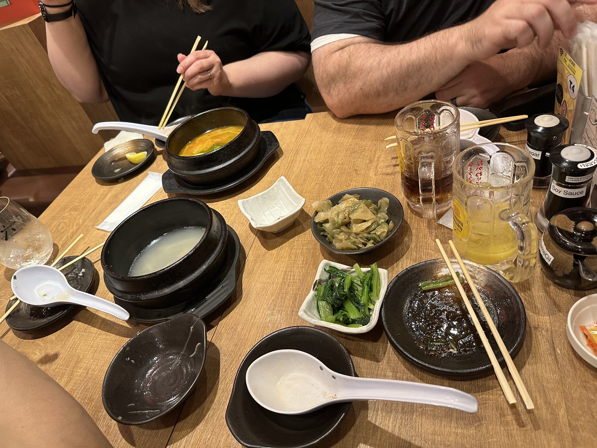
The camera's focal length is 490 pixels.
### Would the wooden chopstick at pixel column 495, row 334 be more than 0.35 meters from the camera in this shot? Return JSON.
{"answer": true}

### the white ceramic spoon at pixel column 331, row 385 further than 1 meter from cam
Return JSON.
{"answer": false}

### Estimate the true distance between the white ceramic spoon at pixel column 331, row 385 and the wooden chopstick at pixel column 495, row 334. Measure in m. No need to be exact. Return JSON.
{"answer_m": 0.16}

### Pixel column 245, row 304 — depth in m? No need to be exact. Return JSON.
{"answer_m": 0.58}

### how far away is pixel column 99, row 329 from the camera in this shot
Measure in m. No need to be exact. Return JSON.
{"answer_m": 0.61}

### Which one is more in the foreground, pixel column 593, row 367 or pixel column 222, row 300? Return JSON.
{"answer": "pixel column 593, row 367"}

